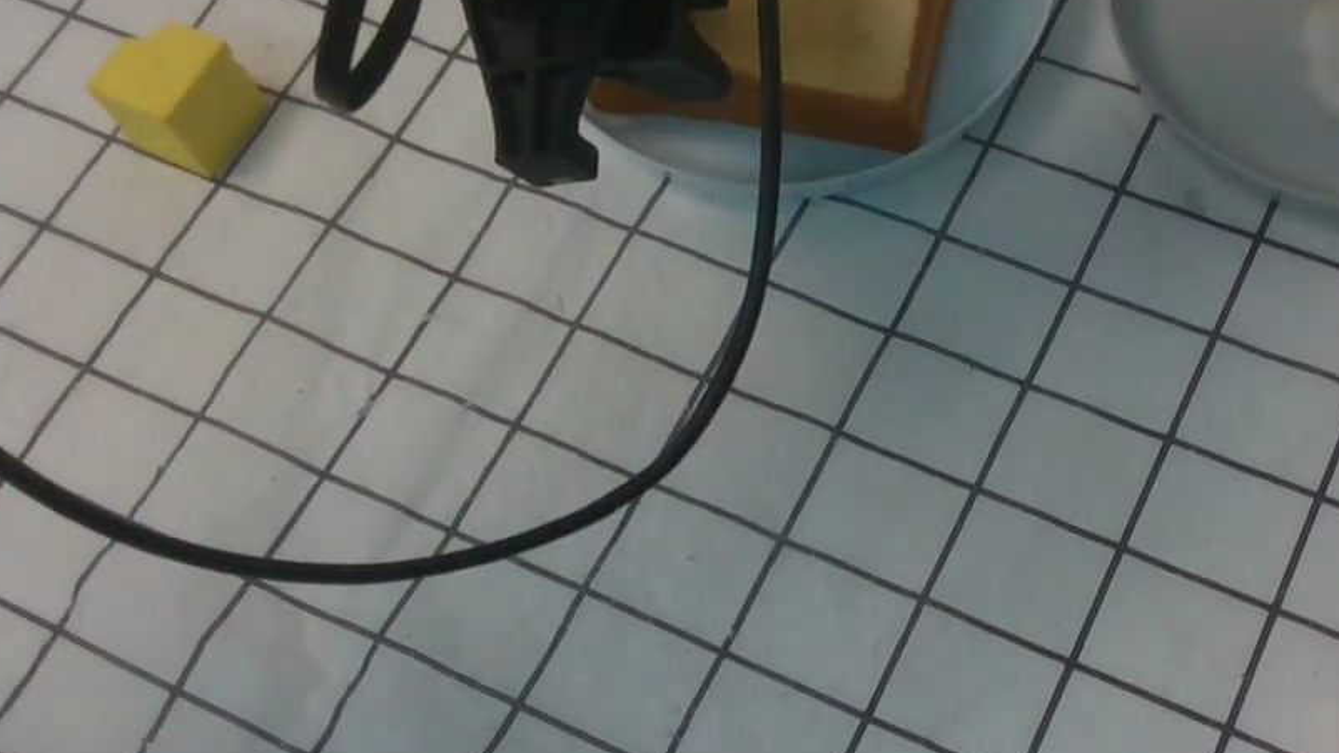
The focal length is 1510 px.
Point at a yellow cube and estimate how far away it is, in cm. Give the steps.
Location: (171, 85)
Edges: (140, 147), (222, 42)
Apparent size = sqrt((222 - 140)^2 + (147 - 42)^2) = 133 px
Actual size ≈ 4.8 cm
Distance = focal length * actual size / apparent size = 1510 * 4.8 / 133 = 54.5 cm
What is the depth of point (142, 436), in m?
0.499
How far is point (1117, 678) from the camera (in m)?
0.445
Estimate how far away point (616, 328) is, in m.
0.503
